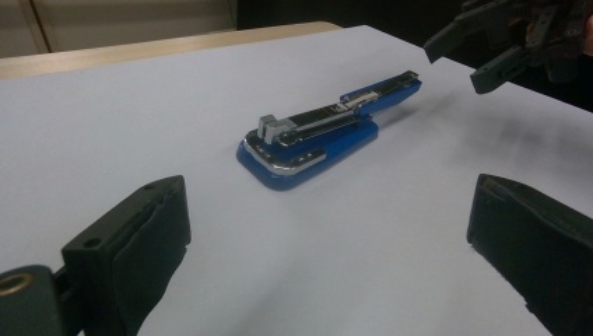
[INFO] the stapler at <329, 129> depth estimate: 24.6 cm.
[INFO] the surface at <134, 226> z-depth: 6.7 cm.
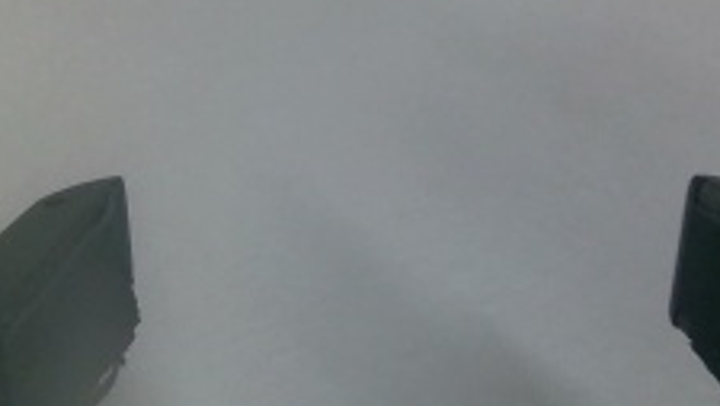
[INFO] the surface at <104, 49> depth estimate: 19.2 cm.
[INFO] the surface at <481, 343> z-depth: 14.4 cm.
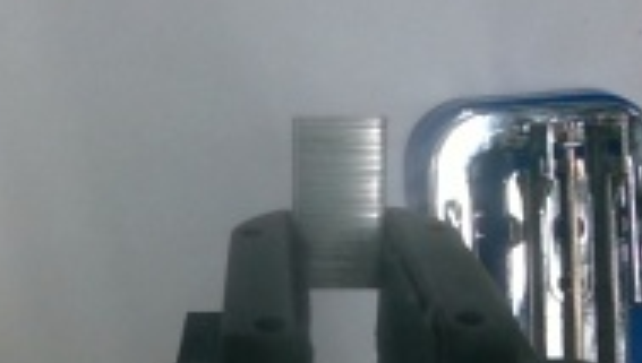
[INFO] the blue stapler at <551, 191> depth estimate: 16.4 cm.
[INFO] the surface at <304, 86> z-depth: 18.5 cm.
